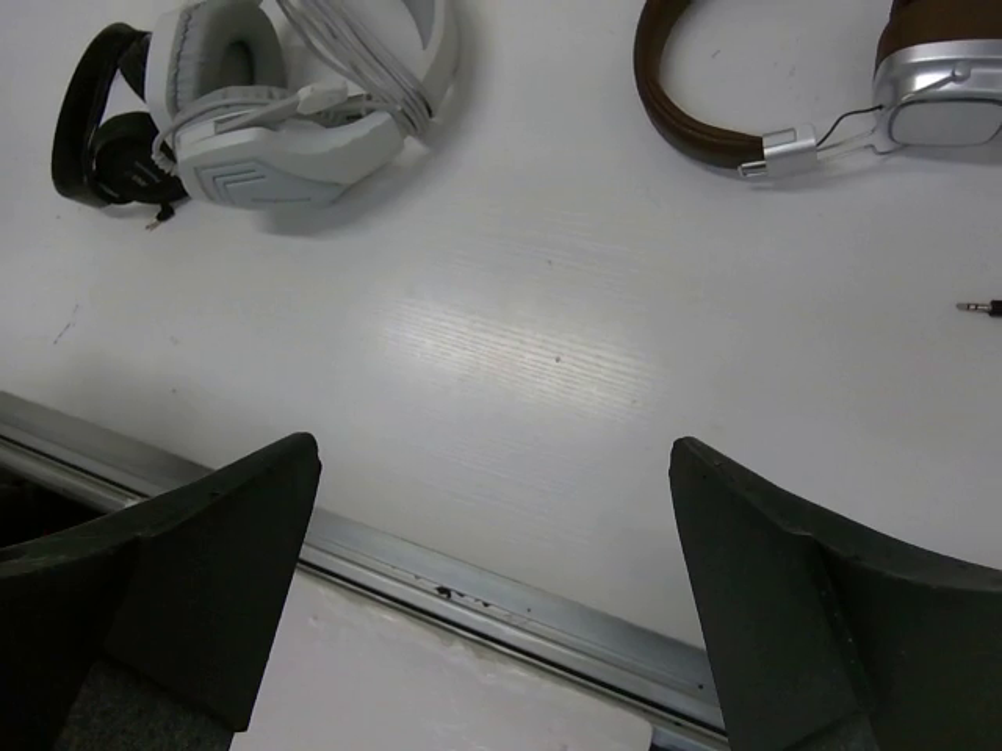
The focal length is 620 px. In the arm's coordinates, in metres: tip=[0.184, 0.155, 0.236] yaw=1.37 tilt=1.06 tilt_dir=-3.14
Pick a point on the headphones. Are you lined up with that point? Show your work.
Headphones: at (255, 144)
Going straight down, the gripper lands at: (640, 461)
Gap right in the image: about -0.204 m
Gap up in the image: about 0.184 m
Image right, in the arm's axes = (cos(yaw), sin(yaw)) = (cos(1.37), sin(1.37)) = (0.199, 0.980)
Image up, in the arm's axes = (-sin(yaw), cos(yaw)) = (-0.980, 0.199)
Move = gap right * image right + gap up * image up = -0.204 * (0.199, 0.980) + 0.184 * (-0.980, 0.199) = (-0.221, -0.163) m
New position = tip + move = (0.184, 0.155) + (-0.221, -0.163) = (-0.037, -0.008) m
Distance to move = sqrt((-0.221)^2 + (-0.163)^2) = 0.275 m
Lined up (within 0.02 m)? 0.275 >= 0.02, so no
